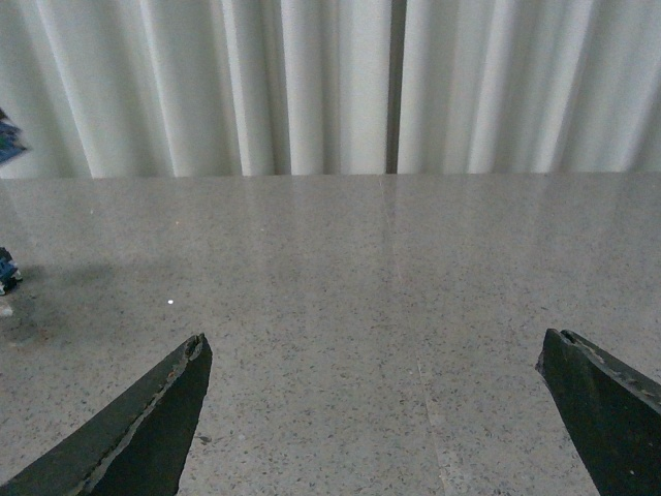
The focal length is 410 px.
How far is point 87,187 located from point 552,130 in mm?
755

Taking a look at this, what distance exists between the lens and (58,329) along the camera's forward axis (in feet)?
1.16

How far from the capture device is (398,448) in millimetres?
252

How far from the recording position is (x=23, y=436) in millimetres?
263

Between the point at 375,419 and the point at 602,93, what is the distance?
66.7cm

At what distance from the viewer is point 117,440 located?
0.07m

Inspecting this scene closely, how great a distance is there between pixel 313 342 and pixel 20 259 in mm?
363

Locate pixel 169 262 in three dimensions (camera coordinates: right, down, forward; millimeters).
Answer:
(-176, 11, 448)

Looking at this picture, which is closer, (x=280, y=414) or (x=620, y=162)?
(x=280, y=414)

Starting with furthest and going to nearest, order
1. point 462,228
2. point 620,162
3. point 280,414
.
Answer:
point 620,162, point 462,228, point 280,414

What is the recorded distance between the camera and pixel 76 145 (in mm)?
705

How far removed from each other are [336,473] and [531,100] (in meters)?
0.65

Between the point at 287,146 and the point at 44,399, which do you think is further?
the point at 287,146

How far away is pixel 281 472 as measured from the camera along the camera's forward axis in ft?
0.79

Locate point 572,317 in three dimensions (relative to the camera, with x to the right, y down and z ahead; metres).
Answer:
(0.213, 0.057, 0.360)

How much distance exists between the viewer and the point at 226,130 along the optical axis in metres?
0.71

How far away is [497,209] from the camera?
560mm
